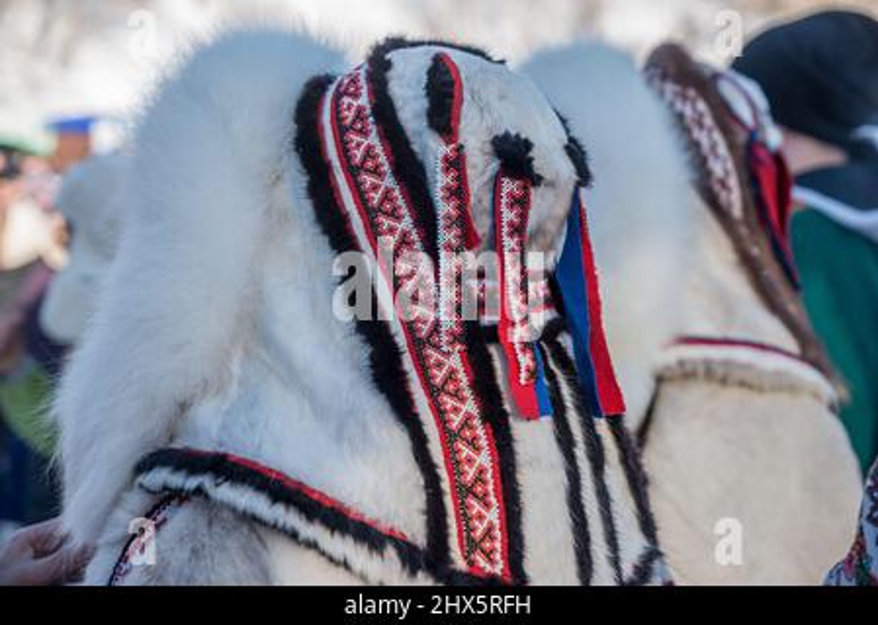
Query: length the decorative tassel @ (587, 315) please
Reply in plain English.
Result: 0.18m.
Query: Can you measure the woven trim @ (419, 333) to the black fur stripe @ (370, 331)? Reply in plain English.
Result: Looks like 0.04m.
